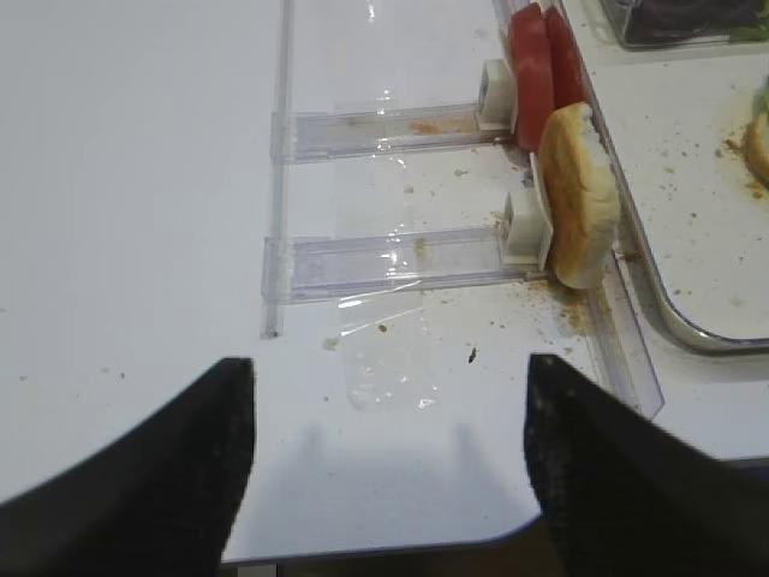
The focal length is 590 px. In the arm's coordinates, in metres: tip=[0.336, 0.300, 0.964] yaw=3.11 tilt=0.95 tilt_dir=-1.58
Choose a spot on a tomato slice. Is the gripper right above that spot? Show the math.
Tomato slice: at (530, 47)
Going straight down, the gripper lands at: (396, 527)
Offset right in the image ~ 0.078 m
Offset up in the image ~ 0.230 m
Image right, in the arm's axes = (cos(yaw), sin(yaw)) = (cos(3.11), sin(3.11)) = (-1.000, 0.032)
Image up, in the arm's axes = (-sin(yaw), cos(yaw)) = (-0.032, -1.000)
Move = offset right * image right + offset up * image up = 0.078 * (-1.000, 0.032) + 0.230 * (-0.032, -1.000) = (-0.085, -0.228) m
New position = tip + move = (0.336, 0.300) + (-0.085, -0.228) = (0.251, 0.072) m
Distance to move = sqrt((-0.085)**2 + (-0.228)**2) = 0.243 m
Lined up (within 0.02 m)? 0.243 >= 0.02, so no
